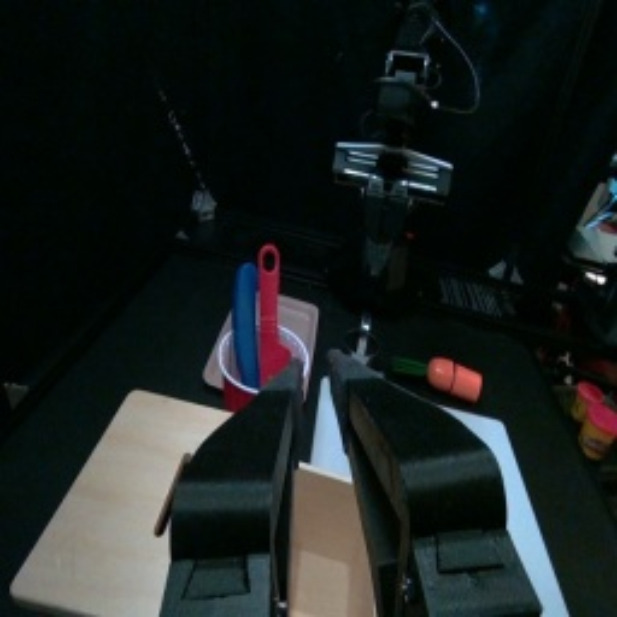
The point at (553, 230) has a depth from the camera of 0.78 meters.
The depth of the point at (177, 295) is 0.64 meters.
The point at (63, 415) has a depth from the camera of 0.45 meters.
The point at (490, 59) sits 0.72 meters from the camera.
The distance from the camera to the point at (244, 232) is 0.83 meters.
